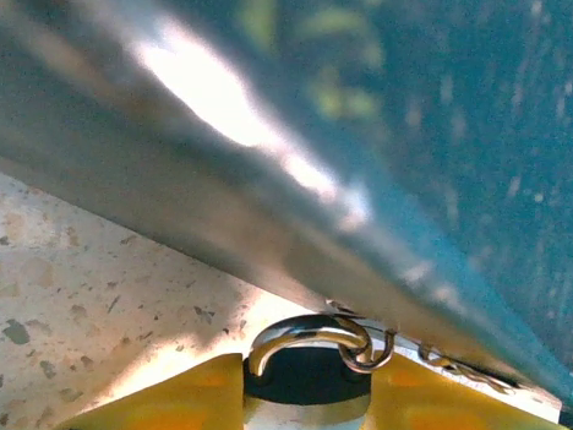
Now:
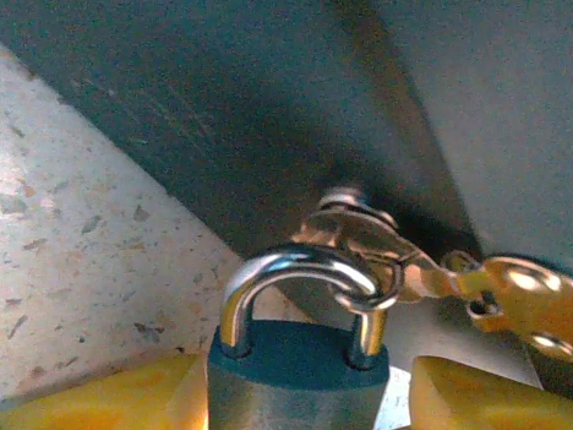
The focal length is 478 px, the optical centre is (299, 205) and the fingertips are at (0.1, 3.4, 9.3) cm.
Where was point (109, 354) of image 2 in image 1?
[175, 330]
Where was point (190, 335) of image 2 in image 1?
[233, 319]
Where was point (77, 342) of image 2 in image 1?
[153, 319]
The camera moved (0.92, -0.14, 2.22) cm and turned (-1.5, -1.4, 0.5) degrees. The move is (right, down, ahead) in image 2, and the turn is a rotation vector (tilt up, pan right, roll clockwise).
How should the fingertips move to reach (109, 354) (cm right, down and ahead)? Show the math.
In image 1: (175, 330)
Lens distortion: small
Corrected for the turn = (175, 330) rotated by (1.5, 1.4, -0.5) degrees = (189, 317)
Disparity in x = 189 − 109 = 80 px
Pixels from centre = 189 − 299 = -110 px
Depth = (focal length × move right − pixels from centre × move ahead) / disparity = (478 × 0.92 − (-110) × 2.22) / 80 = (439.76 − (-244.2)) / 80 = 683.96 / 80 = 8.5 cm
Right of the camera = (x − centre x) × depth / focal length = (109 − 299) × 8.5 / 478 = -3.4 cm
Down from the camera = (y − centre y) × depth / focal length = (354 − 205) × 8.5 / 478 = 2.6 cm
Offset = (right, down, depth) − fingertips = (-3.4, 2.6, 8.5) − (0.1, 3.4, 9.3) = (-3.5, -0.8, -0.8) cm
Between the fingers? maybe
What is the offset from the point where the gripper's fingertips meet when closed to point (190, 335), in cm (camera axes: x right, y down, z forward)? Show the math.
In image 1: (233, 319)
Lens distortion: small
Corrected for the turn = (233, 319) rotated by (1.5, 1.4, -0.5) degrees = (246, 306)
Disparity in x = 246 − 190 = 56 px
Pixels from centre = 246 − 299 = -53 px
Depth = (focal length × move right − pixels from centre × move ahead) / disparity = (478 × 0.92 − (-53) × 2.22) / 56 = (439.76 − (-117.66)) / 56 = 557.42 / 56 = 10.0 cm
Right of the camera = (x − centre x) × depth / focal length = (190 − 299) × 10.0 / 478 = -2.3 cm
Down from the camera = (y − centre y) × depth / focal length = (335 − 205) × 10.0 / 478 = 2.7 cm
Offset = (right, down, depth) − fingertips = (-2.3, 2.7, 10.0) − (0.1, 3.4, 9.3) = (-2.4, -0.7, 0.7) cm
Between the fingers? maybe
